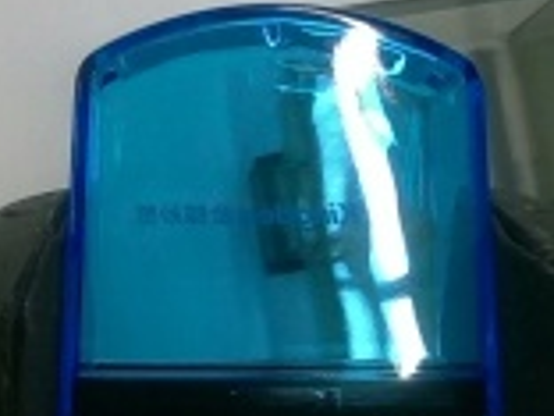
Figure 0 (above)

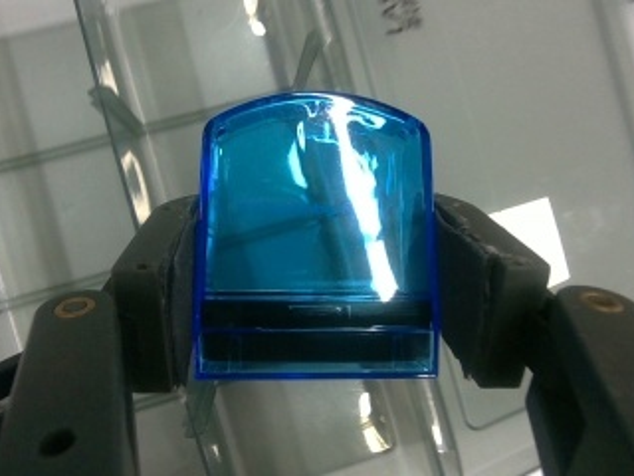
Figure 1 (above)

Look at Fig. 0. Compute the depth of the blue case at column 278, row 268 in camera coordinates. 8.8 cm.
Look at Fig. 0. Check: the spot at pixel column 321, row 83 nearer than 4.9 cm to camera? Nope.
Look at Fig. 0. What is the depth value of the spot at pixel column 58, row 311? 8.7 cm.
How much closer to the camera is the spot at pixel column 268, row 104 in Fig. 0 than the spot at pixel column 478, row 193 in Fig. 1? 8.8 cm.
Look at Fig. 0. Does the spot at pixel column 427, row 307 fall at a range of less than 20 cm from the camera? Yep.
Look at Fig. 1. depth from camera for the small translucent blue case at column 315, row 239 9.0 cm.
